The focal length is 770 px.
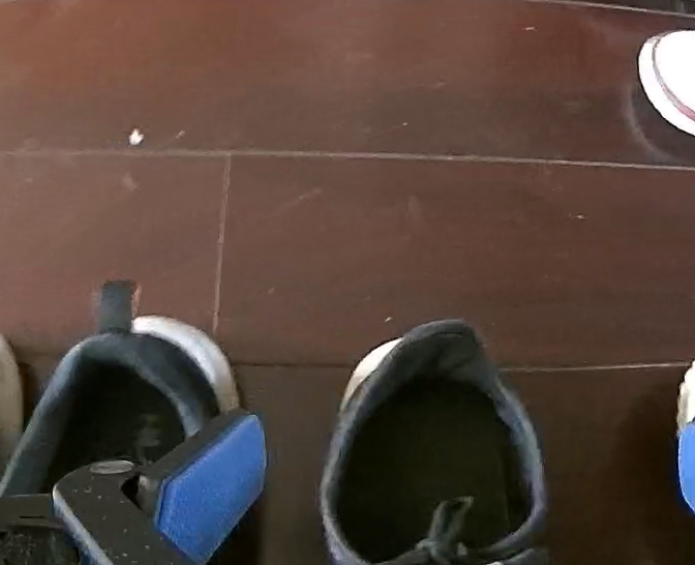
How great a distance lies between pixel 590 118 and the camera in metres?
0.456

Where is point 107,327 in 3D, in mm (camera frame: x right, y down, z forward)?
(-105, 20, 328)

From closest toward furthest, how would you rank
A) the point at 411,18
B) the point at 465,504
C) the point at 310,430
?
the point at 465,504
the point at 310,430
the point at 411,18

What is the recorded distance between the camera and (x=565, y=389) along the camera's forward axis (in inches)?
16.03

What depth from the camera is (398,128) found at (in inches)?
17.88

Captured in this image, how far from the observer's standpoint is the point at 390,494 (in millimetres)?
332

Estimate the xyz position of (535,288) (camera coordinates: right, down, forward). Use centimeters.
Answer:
(10.3, 0.3, 42.5)

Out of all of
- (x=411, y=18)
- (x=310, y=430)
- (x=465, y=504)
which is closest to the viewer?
(x=465, y=504)

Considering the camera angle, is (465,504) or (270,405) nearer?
(465,504)

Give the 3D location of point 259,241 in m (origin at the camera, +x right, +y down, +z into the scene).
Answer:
(-0.049, -0.022, 0.434)

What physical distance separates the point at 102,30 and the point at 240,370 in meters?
0.243

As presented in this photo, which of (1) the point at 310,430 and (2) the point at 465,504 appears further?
(1) the point at 310,430

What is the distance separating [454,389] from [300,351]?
105 millimetres

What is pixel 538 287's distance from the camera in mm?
424

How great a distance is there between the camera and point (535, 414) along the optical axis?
1.322 ft

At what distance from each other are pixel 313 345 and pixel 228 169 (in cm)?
11.5

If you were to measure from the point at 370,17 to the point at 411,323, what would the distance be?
0.201 metres

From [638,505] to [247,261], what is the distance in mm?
251

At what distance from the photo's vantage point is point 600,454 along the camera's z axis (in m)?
0.396

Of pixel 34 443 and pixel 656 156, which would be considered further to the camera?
pixel 656 156

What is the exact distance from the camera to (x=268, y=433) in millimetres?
403

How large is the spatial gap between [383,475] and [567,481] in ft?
0.383

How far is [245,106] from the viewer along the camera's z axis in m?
0.460
